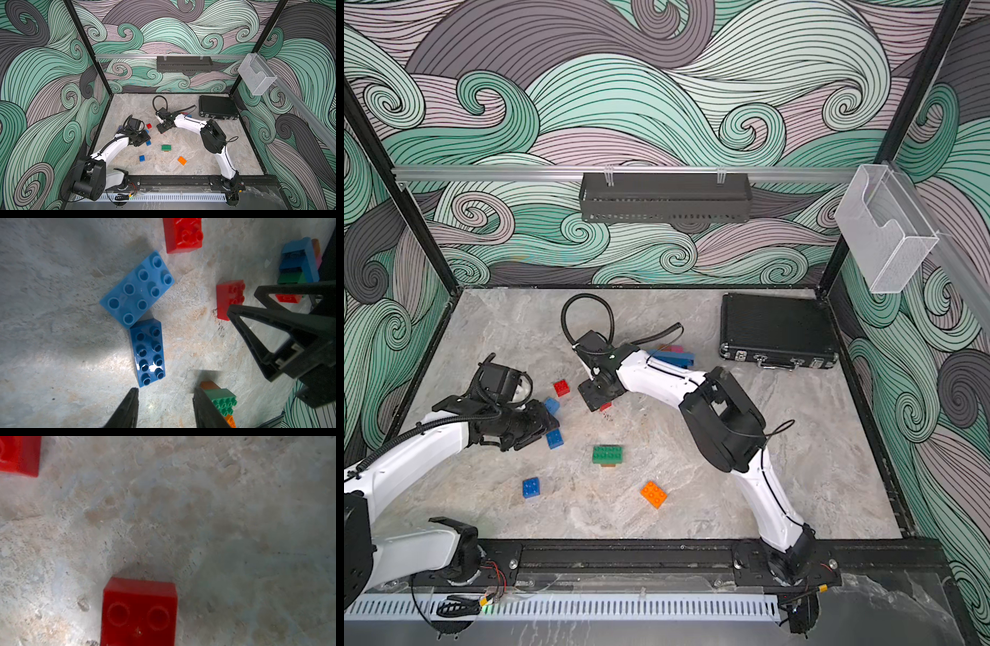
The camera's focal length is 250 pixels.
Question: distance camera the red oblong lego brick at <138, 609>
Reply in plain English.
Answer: Roughly 4.1 in.

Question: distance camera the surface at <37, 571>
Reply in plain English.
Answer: Roughly 4.7 in.

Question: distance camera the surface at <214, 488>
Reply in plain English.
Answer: Roughly 4.8 in.

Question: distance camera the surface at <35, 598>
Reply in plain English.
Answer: Roughly 4.7 in.

